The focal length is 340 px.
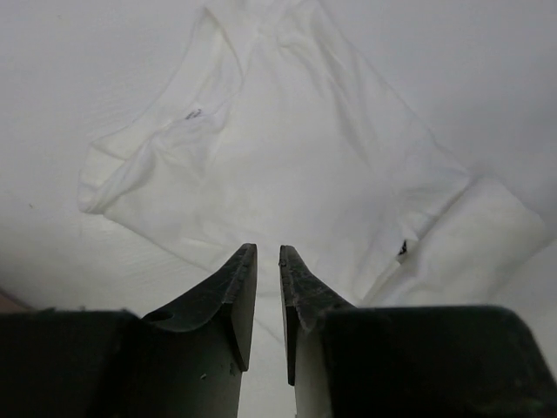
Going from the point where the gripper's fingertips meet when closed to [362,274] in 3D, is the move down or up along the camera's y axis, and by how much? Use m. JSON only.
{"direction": "down", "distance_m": 0.040}

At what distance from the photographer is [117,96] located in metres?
0.303

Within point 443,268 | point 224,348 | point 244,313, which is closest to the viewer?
point 224,348

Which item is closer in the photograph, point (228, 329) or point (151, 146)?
point (228, 329)

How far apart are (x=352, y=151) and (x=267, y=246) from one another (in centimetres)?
11.6

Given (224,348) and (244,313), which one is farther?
(244,313)

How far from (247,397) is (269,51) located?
1.066 ft

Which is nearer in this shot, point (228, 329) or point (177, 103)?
point (228, 329)

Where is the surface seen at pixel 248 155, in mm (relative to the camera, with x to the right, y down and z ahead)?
(-29, -52, 306)

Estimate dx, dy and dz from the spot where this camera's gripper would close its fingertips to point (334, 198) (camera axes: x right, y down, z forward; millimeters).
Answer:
(55, -30, 161)

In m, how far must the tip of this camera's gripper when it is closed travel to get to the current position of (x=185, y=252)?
0.189

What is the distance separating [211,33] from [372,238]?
0.234 meters

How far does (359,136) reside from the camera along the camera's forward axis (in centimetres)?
30.4

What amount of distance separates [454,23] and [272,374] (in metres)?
0.373

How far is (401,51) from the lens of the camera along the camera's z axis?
31.0 cm

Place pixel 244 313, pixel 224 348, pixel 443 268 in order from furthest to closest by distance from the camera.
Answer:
pixel 443 268
pixel 244 313
pixel 224 348

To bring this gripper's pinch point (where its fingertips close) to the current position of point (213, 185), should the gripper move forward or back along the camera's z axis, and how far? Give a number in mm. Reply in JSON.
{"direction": "forward", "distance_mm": 161}

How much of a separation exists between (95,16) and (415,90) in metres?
0.295

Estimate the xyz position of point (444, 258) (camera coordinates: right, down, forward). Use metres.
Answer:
(0.141, 0.038, 0.293)

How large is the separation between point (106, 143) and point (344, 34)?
9.24 inches

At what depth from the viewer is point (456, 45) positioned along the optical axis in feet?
1.024

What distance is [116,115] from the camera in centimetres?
30.4

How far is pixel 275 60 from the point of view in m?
0.298

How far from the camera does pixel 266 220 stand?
1.034 ft

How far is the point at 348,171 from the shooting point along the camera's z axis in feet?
1.009

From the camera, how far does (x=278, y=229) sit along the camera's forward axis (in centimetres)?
31.6

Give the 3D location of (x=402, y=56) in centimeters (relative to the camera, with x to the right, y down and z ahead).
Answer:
(11.2, -14.5, 31.0)
